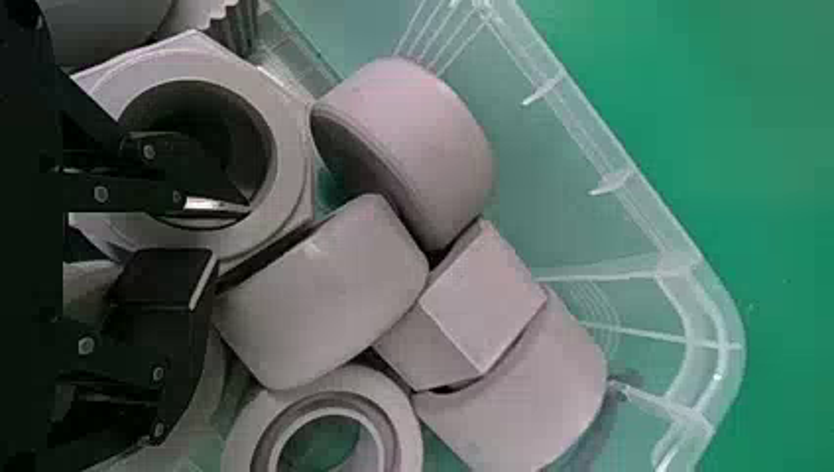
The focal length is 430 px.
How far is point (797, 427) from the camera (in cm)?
38.2
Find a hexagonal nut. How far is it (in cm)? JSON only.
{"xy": [453, 337], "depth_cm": 19.4}
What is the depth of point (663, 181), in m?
0.36
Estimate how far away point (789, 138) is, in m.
0.41
